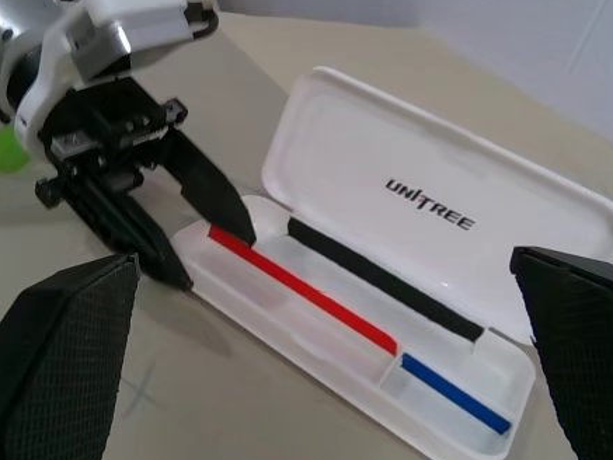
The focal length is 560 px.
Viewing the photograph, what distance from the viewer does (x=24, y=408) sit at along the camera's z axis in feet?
0.194

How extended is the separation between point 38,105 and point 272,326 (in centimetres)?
15.0

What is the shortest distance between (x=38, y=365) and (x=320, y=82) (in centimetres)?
27.3

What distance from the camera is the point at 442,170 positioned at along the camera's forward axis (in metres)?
0.301

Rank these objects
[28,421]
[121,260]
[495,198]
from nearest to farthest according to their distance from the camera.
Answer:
[28,421], [121,260], [495,198]

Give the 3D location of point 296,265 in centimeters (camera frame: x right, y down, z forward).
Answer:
(-0.6, 2.1, 33.2)

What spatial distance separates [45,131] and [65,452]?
0.730 ft

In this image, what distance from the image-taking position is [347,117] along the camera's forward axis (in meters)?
0.314

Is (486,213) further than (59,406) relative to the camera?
Yes

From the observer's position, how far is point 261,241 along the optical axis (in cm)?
34.1

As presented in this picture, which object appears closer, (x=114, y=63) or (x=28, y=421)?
(x=28, y=421)

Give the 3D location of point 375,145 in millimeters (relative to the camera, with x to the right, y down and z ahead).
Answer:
(38, -48, 314)

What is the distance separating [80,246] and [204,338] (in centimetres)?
9.3

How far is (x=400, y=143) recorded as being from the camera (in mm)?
307

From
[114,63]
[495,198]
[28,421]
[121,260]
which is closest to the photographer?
[28,421]

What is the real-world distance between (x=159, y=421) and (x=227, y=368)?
42mm

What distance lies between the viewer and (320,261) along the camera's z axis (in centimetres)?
34.3

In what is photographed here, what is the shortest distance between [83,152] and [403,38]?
2.388 ft

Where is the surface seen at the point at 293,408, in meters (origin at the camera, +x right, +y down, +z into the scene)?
(-0.006, 0.081, 0.251)

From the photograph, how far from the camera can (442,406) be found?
26.6cm

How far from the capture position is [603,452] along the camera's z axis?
0.076 m

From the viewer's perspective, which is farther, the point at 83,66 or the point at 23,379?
the point at 83,66

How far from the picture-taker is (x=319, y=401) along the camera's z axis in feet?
0.845
